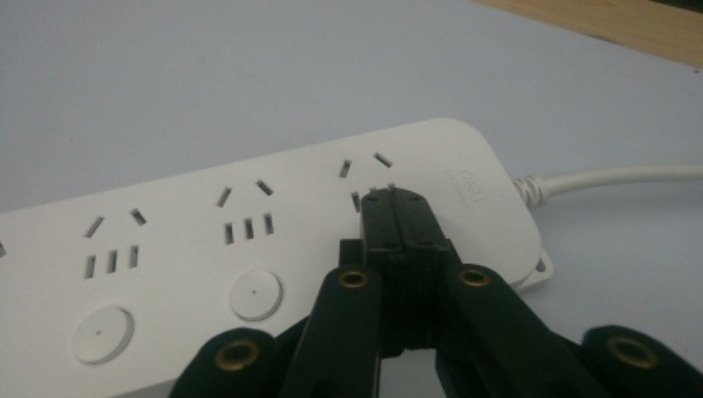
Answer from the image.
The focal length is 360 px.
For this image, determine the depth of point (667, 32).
239 mm
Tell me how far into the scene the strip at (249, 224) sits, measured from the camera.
118 mm
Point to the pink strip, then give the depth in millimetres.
not in this picture
